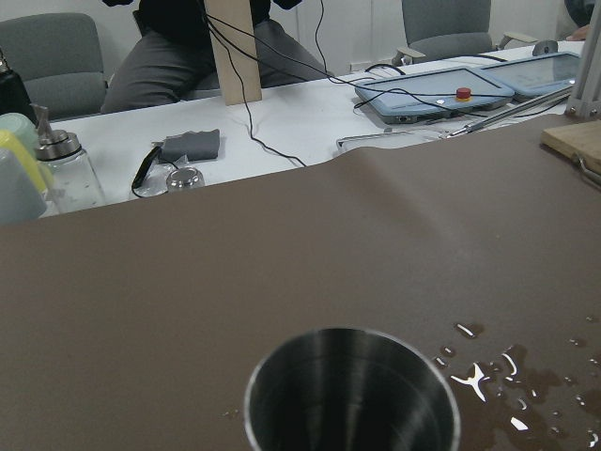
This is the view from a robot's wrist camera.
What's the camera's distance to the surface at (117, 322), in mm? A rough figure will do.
349
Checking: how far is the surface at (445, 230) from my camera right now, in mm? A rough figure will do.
419
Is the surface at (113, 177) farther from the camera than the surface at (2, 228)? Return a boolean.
true
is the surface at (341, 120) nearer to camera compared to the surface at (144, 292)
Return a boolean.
false
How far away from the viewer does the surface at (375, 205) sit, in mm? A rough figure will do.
464
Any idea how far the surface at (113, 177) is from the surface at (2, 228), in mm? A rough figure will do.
334
